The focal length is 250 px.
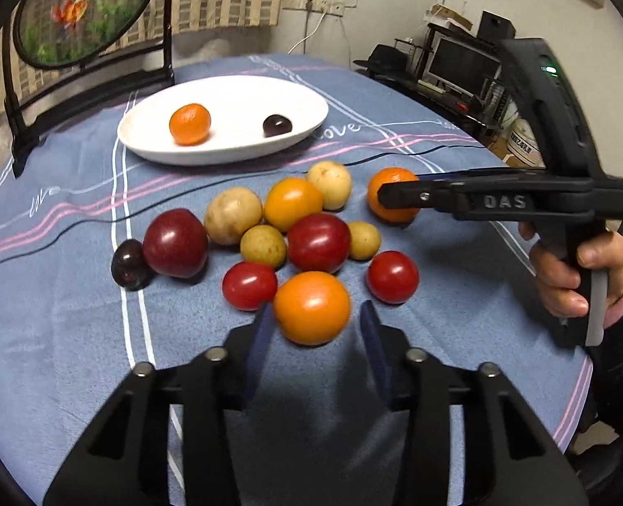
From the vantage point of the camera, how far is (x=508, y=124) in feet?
2.90

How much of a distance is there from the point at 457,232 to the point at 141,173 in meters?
0.30

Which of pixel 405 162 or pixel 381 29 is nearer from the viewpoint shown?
pixel 405 162

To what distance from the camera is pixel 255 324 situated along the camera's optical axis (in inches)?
3.89

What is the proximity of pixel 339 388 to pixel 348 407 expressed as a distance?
0.01m

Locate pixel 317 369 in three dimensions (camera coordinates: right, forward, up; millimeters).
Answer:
(3, 122, -61)

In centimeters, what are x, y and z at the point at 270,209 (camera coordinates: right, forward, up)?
(-2.6, 16.2, 2.8)

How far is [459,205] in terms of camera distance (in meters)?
0.11

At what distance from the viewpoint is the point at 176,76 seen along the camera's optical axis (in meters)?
0.40

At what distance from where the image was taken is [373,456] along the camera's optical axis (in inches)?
3.69

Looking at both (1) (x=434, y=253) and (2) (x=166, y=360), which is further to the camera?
(1) (x=434, y=253)

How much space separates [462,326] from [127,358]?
0.21 m

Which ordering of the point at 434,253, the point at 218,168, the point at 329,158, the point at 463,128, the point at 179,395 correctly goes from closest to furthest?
the point at 179,395 → the point at 434,253 → the point at 218,168 → the point at 329,158 → the point at 463,128

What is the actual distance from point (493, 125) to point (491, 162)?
74.8cm

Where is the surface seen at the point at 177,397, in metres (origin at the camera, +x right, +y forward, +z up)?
(-0.044, 0.065, -0.048)

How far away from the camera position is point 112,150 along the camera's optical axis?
21.6 cm

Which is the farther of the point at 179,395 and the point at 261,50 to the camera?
the point at 261,50

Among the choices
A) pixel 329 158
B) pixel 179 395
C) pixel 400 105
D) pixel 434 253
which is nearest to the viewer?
pixel 179 395

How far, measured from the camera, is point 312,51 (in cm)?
96.6

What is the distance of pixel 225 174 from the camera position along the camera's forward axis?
0.678 feet

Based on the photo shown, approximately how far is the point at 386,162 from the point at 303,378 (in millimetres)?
223

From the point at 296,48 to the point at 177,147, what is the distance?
3.570 feet

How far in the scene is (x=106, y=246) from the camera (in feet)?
0.47
